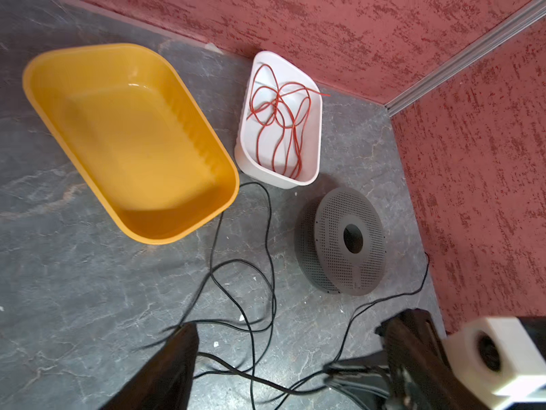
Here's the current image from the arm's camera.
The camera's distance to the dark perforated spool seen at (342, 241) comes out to 0.43 metres.
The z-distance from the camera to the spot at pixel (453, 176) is 0.65 metres.
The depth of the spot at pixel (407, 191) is 0.70 metres.
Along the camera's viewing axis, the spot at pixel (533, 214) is 0.51 metres out.
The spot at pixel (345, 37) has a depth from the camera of 0.51 metres.
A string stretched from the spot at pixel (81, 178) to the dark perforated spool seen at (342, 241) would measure 0.41 metres.
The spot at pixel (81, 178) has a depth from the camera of 0.32 metres.
